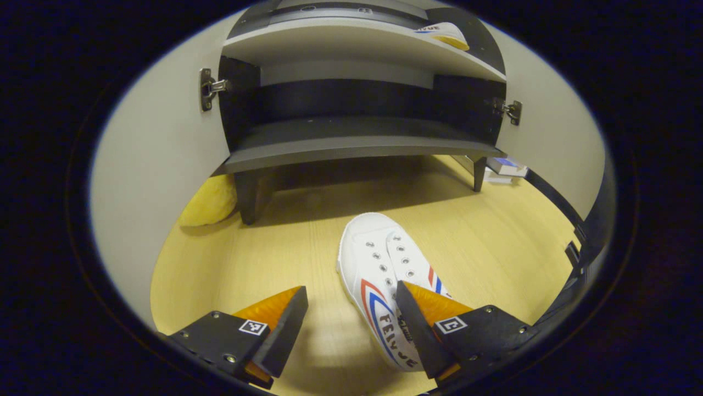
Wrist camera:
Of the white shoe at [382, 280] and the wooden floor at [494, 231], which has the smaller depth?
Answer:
The white shoe is closer.
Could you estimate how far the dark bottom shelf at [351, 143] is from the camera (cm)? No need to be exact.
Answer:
Looks like 19 centimetres.
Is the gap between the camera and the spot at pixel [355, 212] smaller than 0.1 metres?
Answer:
No.
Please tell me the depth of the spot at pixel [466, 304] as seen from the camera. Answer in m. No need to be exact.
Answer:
It's 0.15 metres away.
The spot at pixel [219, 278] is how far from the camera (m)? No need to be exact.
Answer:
It's 0.17 metres away.
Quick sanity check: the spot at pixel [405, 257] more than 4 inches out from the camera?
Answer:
Yes.
